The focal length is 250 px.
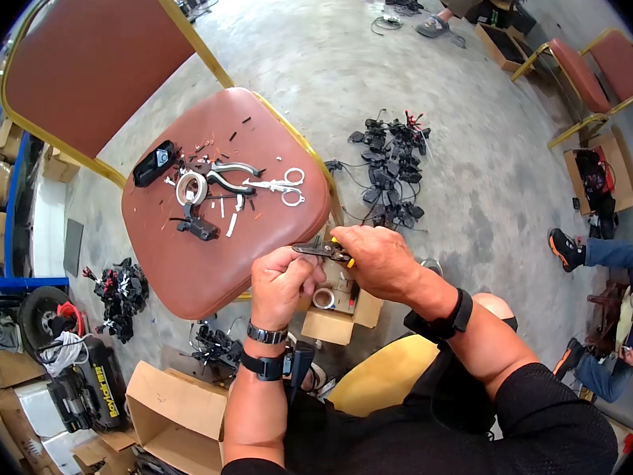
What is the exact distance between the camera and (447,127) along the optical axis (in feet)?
2.667

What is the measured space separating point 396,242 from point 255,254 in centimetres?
20.9

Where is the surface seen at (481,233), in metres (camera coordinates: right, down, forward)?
(0.621, -0.019, 0.772)

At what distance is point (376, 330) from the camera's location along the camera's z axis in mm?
759

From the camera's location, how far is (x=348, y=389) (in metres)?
0.487

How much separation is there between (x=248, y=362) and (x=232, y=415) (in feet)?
0.316

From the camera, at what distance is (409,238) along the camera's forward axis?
78.4 centimetres

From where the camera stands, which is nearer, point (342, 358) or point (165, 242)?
point (165, 242)

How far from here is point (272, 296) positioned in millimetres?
282

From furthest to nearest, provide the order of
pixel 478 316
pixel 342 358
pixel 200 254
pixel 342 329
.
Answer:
pixel 342 358
pixel 342 329
pixel 200 254
pixel 478 316

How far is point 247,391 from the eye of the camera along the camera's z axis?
0.919 feet

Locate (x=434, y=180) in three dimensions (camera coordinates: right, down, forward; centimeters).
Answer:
(42.8, -20.7, 79.9)

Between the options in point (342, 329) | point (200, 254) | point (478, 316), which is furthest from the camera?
point (342, 329)

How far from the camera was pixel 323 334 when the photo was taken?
653mm

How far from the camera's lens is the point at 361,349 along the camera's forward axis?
743mm

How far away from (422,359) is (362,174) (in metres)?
0.622

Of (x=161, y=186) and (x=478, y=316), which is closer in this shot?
(x=478, y=316)

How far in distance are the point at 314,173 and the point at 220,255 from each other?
7.80 inches

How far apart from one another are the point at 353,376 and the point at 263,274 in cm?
40.0

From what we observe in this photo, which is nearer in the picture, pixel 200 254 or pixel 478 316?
pixel 478 316

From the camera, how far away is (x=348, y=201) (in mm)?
832

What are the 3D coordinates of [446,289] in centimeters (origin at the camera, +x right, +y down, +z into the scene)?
(17.5, 6.9, 29.3)

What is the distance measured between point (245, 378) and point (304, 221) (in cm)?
24.7
